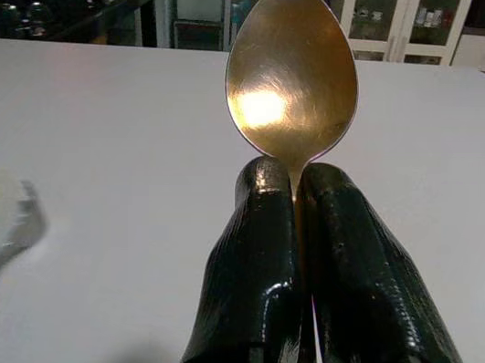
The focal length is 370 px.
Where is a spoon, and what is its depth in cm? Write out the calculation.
Location: (290, 77)
Endpoints: (244, 21), (340, 139)
Size in pixels = √((340 − 244)² + (139 − 21)²) = 152 px
Physical size ≈ 5.0 cm
Depth = focal length × physical size / size in pixels = 370 × 5.0 / 152 = 12.2 cm
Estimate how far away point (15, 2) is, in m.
0.93
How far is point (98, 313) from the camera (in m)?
0.20
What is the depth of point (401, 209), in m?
0.31
